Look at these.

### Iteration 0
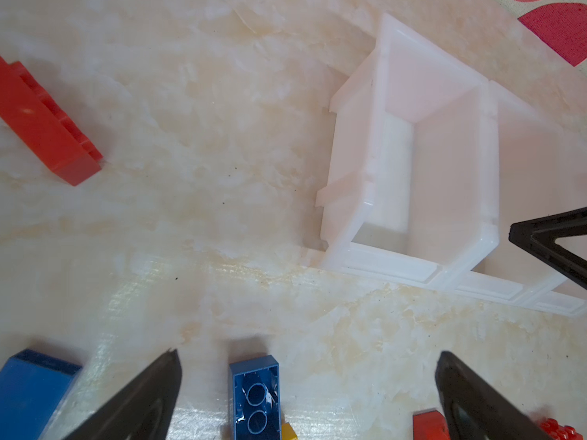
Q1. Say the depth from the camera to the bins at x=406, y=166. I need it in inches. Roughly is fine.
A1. About 11 inches


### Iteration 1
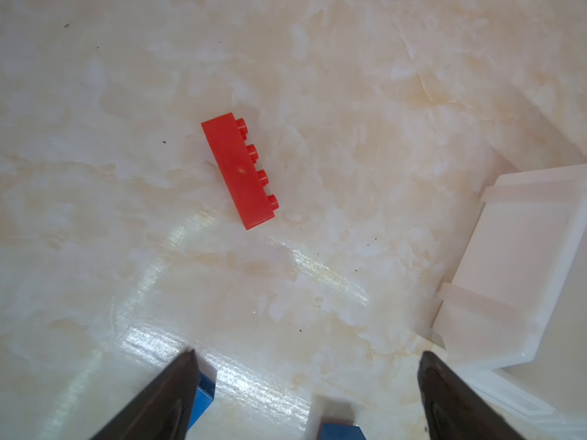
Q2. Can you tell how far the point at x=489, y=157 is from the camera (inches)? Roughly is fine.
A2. About 9 inches

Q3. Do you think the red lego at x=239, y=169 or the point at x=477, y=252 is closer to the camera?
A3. The red lego at x=239, y=169

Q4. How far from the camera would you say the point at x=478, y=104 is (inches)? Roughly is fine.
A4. About 9 inches


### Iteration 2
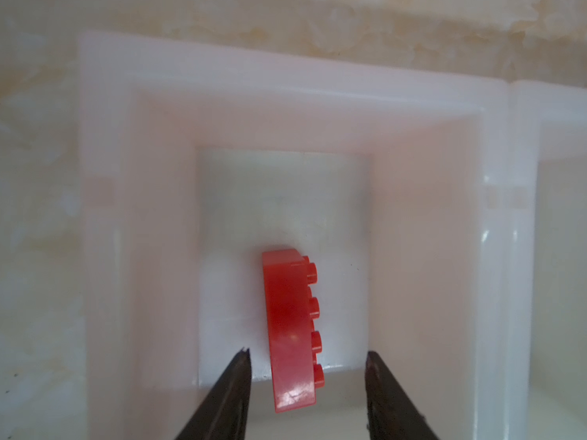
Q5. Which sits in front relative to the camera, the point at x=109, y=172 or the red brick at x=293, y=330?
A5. The point at x=109, y=172


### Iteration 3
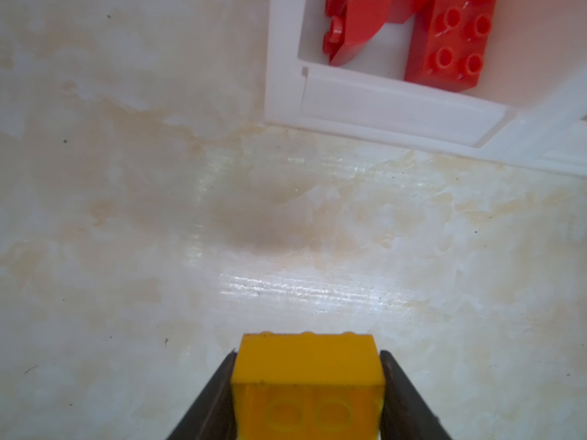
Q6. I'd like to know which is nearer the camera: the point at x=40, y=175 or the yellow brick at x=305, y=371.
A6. The yellow brick at x=305, y=371

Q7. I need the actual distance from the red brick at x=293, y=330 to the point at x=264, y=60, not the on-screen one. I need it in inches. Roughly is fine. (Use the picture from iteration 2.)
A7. About 4 inches

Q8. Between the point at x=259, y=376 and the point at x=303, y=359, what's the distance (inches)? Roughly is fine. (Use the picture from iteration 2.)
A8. About 2 inches

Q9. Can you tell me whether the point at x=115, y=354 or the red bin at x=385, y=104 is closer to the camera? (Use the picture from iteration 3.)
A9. The red bin at x=385, y=104

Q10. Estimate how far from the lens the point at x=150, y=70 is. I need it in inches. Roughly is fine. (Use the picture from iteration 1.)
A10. About 7 inches

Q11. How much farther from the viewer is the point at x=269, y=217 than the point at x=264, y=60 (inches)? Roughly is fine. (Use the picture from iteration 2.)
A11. About 3 inches

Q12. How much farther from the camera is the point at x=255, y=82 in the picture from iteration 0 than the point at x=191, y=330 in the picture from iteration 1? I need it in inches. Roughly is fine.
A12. 2 inches

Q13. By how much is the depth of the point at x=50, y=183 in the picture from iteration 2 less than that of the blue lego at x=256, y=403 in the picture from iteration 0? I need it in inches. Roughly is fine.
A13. 2 inches

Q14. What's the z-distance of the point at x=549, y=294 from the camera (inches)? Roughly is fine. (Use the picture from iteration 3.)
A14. About 7 inches

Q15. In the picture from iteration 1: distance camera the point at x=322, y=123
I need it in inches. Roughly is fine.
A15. About 8 inches

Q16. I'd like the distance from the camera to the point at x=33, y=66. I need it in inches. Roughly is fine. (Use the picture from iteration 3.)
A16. About 5 inches

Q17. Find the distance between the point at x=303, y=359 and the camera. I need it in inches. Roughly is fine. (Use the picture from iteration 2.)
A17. About 5 inches

